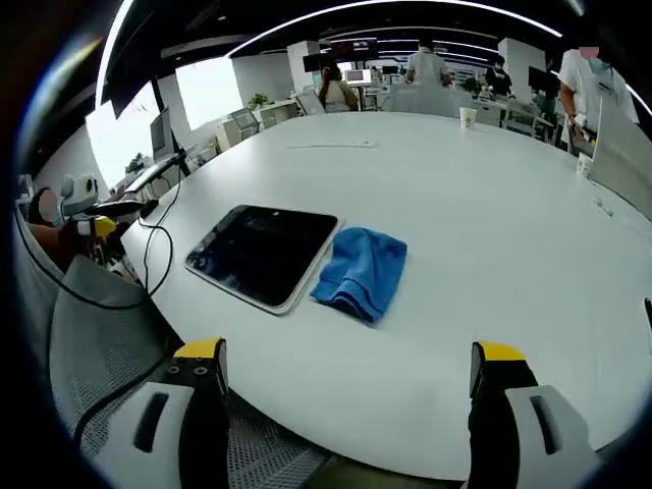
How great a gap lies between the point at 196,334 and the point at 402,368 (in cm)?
22.4

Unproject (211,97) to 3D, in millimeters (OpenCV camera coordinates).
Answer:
(-2780, -3344, 3235)

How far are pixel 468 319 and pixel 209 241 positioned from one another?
0.38m

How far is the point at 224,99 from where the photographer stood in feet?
11.42

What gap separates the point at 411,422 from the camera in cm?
11.6

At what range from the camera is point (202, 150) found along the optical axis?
3677 mm

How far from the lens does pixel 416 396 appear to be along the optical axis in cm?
13.1

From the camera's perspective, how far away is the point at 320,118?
3.325 ft

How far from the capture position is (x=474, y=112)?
57.5 centimetres

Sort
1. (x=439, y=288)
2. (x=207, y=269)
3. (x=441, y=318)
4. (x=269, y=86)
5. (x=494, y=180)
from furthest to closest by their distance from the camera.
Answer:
1. (x=269, y=86)
2. (x=494, y=180)
3. (x=207, y=269)
4. (x=439, y=288)
5. (x=441, y=318)

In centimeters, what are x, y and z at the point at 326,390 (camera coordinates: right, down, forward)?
(-0.9, 11.6, 14.7)

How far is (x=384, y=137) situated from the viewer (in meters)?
0.58

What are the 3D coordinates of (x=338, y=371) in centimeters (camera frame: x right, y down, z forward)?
(0.1, 10.3, 15.8)

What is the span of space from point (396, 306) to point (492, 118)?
2947 millimetres

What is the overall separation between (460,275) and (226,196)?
1.594ft

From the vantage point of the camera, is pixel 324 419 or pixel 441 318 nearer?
pixel 324 419

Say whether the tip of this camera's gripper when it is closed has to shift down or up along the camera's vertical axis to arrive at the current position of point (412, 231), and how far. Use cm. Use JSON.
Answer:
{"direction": "up", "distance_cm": 7.7}

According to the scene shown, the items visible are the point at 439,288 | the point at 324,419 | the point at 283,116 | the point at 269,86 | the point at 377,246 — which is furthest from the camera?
the point at 269,86

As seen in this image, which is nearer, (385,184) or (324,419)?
(324,419)

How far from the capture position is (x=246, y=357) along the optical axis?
0.17 metres

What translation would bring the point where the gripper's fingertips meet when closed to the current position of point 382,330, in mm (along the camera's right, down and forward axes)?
(29, 19, 52)

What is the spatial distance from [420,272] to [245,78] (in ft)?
18.83

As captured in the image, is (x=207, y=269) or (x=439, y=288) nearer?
(x=439, y=288)

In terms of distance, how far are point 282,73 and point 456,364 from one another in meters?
6.41

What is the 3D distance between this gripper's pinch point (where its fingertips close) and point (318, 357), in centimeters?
6.4

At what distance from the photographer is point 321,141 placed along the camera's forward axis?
2.079 feet

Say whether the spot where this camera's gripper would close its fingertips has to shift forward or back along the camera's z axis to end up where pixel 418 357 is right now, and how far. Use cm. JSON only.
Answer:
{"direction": "forward", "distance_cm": 2.8}
